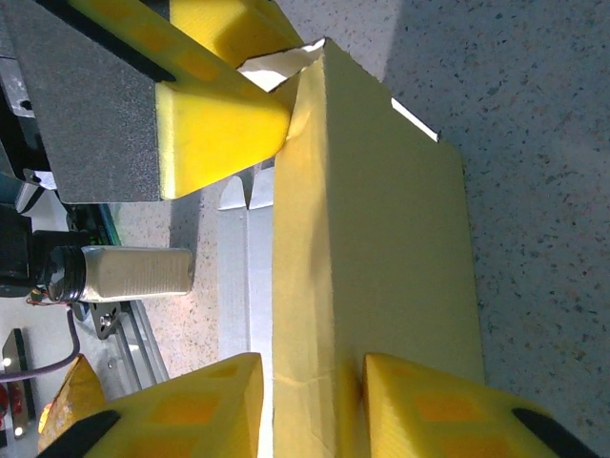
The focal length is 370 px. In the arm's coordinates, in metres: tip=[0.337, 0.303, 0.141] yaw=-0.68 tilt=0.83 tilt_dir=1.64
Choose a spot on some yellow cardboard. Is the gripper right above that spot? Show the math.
Yellow cardboard: pixel (374, 276)
Spot straight below the gripper: (311, 371)
Gap right in the image ~ 0.008 m
Gap up in the image ~ 0.023 m
Image right, in the arm's axes = (cos(yaw), sin(yaw)) = (cos(-0.68), sin(-0.68)) = (0.778, -0.629)
Image up, in the arm's axes = (-sin(yaw), cos(yaw)) = (0.629, 0.778)
Move = gap right * image right + gap up * image up = 0.008 * (0.778, -0.629) + 0.023 * (0.629, 0.778) = (0.021, 0.013) m
Target = tip + move = (0.337, 0.303) + (0.021, 0.013) = (0.358, 0.316) m
Length of the move = sqrt(0.021**2 + 0.013**2) = 0.025 m
Lined up (within 0.02 m)? 0.025 >= 0.02, so no
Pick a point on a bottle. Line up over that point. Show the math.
Bottle: pixel (88, 274)
Spot straight below the gripper: (311, 371)
Gap right in the image ~ -0.240 m
Gap up in the image ~ 0.027 m
Image right, in the arm's axes = (cos(yaw), sin(yaw)) = (cos(-0.68), sin(-0.68)) = (0.778, -0.629)
Image up, in the arm's axes = (-sin(yaw), cos(yaw)) = (0.629, 0.778)
Move = gap right * image right + gap up * image up = -0.240 * (0.778, -0.629) + 0.027 * (0.629, 0.778) = (-0.170, 0.172) m
Target = tip + move = (0.337, 0.303) + (-0.170, 0.172) = (0.167, 0.475) m
Length of the move = sqrt((-0.170)**2 + 0.172**2) = 0.242 m
Lined up to begin with (within 0.02 m)? 0.242 >= 0.02, so no
